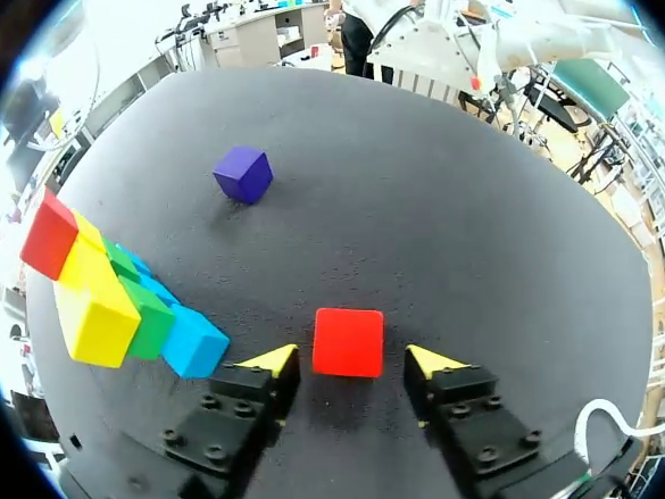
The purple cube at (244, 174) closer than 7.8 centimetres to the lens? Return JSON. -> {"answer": false}
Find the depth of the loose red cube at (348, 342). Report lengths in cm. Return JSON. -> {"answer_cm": 10.0}
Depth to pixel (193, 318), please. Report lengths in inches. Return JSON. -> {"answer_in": 4.5}
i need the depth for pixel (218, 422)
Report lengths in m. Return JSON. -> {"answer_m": 0.054}
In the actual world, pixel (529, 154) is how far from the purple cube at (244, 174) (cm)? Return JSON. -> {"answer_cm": 29.9}
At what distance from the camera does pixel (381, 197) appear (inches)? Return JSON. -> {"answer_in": 6.7}
